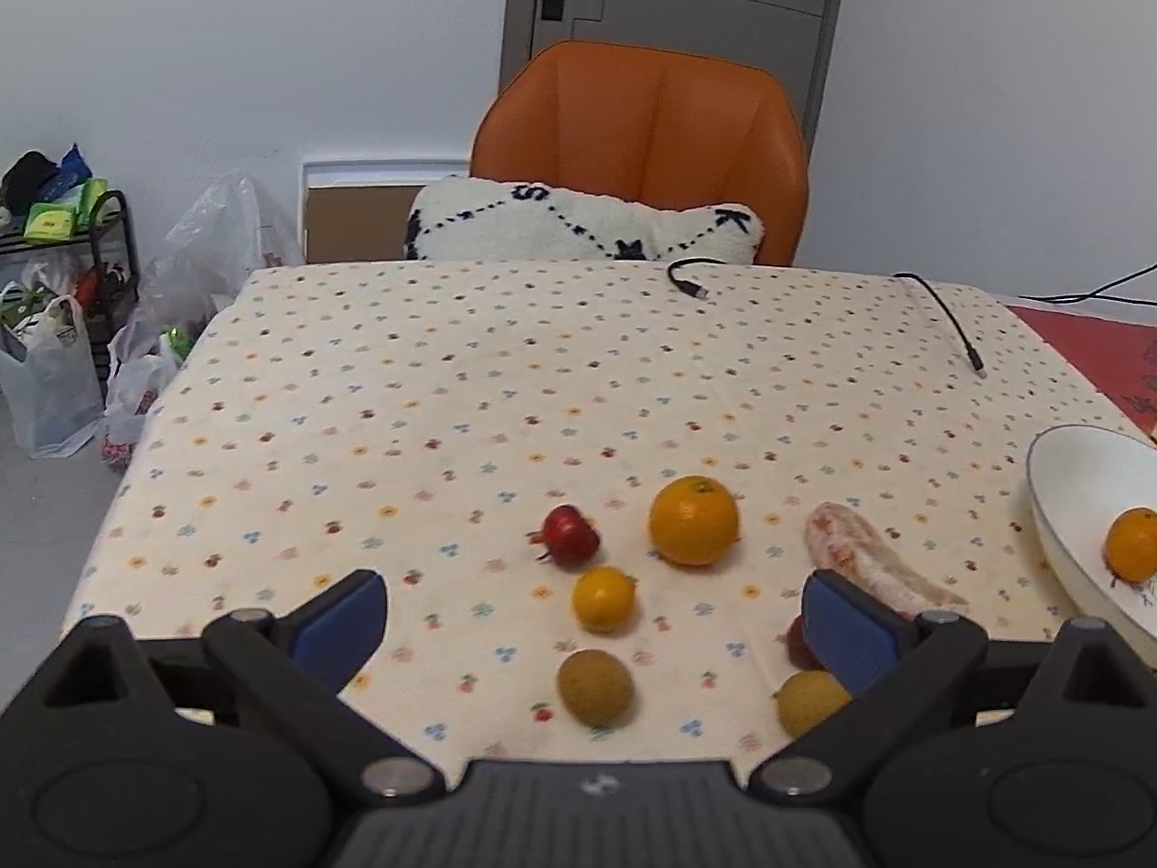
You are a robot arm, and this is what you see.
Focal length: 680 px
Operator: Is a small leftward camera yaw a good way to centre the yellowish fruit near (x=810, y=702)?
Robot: no
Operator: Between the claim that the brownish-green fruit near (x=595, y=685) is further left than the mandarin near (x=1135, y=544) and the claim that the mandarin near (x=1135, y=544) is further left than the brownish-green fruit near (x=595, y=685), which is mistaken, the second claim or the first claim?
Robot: the second claim
